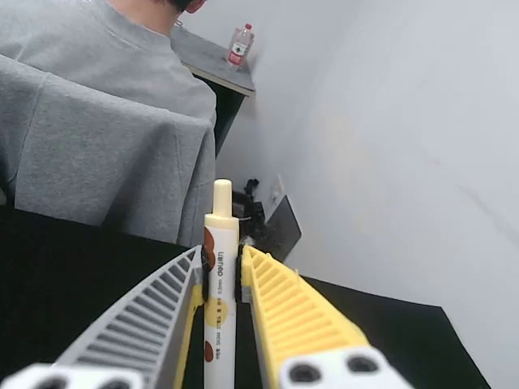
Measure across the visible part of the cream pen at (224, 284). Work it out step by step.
Physical span ≈ 1.0 cm
Edge pixels: (209, 284), (235, 284)
Span in pixels = 235 - 209 = 26 px
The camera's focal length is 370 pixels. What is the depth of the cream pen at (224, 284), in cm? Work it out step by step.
Depth = focal length * physical span / span in pixels = 370 * 1.0 / 26 = 14.2 cm
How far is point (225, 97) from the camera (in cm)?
190.4
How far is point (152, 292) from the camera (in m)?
0.103
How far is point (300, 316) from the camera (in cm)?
9.6
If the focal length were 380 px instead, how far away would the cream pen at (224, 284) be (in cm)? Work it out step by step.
Depth = focal length * physical span / span in pixels = 380 * 1.0 / 26 = 14.6 cm
